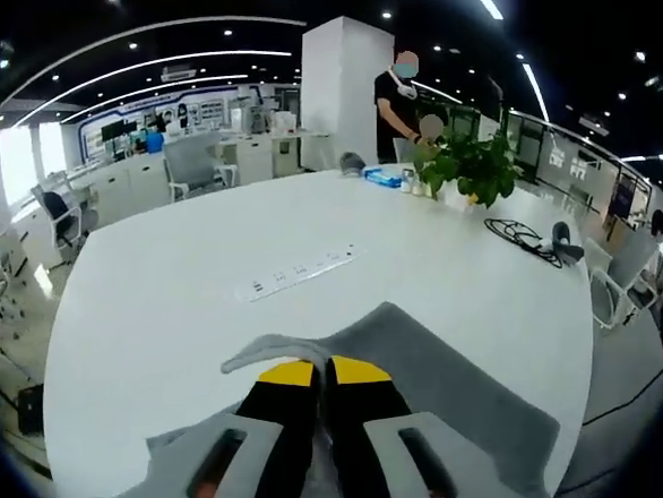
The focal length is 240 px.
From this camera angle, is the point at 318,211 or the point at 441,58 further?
the point at 441,58

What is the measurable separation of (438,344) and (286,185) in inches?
28.81

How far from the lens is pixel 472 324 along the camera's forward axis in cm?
33.1

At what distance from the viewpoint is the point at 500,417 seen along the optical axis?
19.0cm

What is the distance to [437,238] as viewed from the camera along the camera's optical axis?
563 mm

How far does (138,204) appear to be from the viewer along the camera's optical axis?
5.965 ft

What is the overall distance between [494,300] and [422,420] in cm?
43.4

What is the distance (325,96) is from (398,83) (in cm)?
182.0

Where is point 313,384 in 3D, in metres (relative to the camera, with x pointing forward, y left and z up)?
(0.087, 0.007, -0.055)

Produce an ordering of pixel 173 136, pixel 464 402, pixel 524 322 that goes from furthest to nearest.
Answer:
pixel 173 136, pixel 524 322, pixel 464 402

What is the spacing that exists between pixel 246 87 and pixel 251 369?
19.360ft

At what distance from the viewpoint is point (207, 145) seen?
192.2 centimetres

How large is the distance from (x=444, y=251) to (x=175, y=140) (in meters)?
2.28

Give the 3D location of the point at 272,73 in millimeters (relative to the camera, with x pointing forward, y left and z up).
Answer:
(4341, 1396, 4091)

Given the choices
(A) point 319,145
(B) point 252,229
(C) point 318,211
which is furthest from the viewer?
(A) point 319,145

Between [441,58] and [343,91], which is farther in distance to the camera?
[441,58]

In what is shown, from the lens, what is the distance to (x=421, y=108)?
4.562 feet

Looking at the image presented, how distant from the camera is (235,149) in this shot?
7.306 feet

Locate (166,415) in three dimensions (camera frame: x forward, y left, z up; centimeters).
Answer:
(18.3, 20.0, -20.2)

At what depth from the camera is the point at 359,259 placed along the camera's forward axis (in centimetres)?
47.4

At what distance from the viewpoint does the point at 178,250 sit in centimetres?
47.4

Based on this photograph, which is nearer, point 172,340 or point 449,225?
point 172,340

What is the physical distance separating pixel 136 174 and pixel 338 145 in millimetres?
2395
